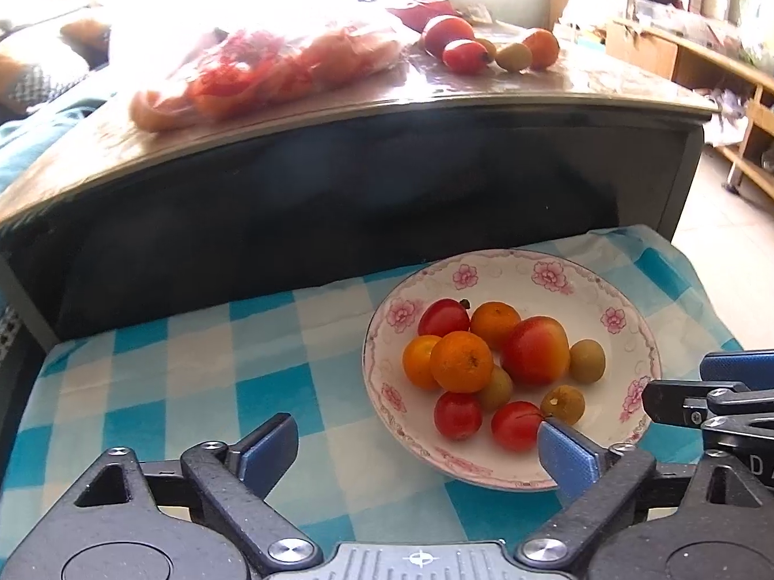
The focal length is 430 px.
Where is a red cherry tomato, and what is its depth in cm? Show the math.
Pixel: (458, 413)
Opposite edges: (433, 414), (482, 419)
Span in pixels = √((482 − 433)² + (419 − 414)²) = 49 px
Real span ≈ 2.6 cm
Depth = focal length × real span / span in pixels = 430 × 2.6 / 49 = 22.8 cm
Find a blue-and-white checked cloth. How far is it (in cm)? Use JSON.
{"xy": [160, 388], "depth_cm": 26.5}
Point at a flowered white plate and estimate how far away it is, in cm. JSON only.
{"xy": [560, 289], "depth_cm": 29.2}
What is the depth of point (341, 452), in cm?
23.8
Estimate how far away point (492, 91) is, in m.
0.24
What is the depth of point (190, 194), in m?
0.24
